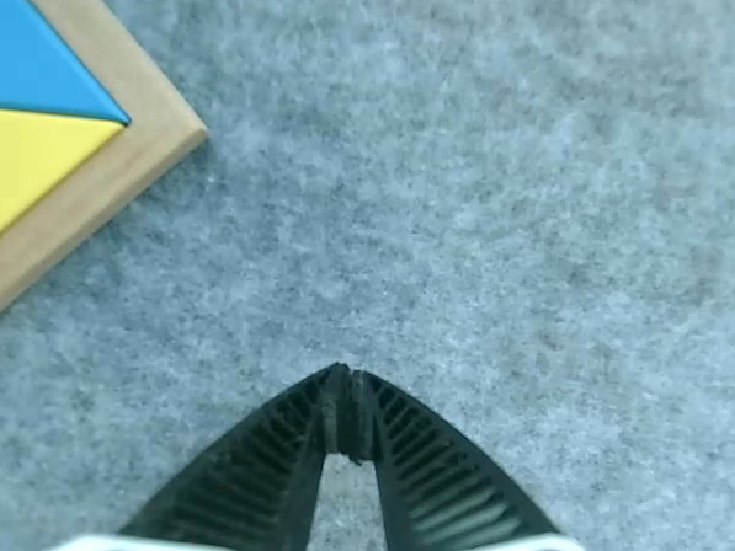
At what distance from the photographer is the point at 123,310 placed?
131 mm

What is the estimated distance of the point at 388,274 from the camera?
0.132 meters

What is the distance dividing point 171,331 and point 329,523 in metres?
0.061

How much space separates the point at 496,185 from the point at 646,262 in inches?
1.64

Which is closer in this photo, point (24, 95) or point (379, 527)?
point (24, 95)

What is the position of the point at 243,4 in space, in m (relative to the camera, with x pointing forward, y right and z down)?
(0.123, -0.027, -0.059)

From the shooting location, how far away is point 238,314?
0.433ft

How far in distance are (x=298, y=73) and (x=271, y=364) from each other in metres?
0.068

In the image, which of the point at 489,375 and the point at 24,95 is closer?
the point at 24,95

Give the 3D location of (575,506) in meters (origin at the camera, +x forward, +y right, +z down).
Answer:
(0.140, 0.053, 0.059)

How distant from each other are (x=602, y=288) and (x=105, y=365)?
0.393 ft

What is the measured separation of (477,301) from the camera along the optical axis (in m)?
0.133

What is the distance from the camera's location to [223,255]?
130mm

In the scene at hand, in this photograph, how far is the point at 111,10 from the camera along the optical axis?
0.123 m

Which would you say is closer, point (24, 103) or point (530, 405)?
point (24, 103)

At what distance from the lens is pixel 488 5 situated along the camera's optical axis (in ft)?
0.409

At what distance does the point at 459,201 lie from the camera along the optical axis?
130mm

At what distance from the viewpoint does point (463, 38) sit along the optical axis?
0.411 ft

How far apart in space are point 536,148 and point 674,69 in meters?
0.037

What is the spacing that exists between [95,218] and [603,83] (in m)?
0.118

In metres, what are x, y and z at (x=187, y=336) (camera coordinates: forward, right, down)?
(0.133, -0.042, 0.014)
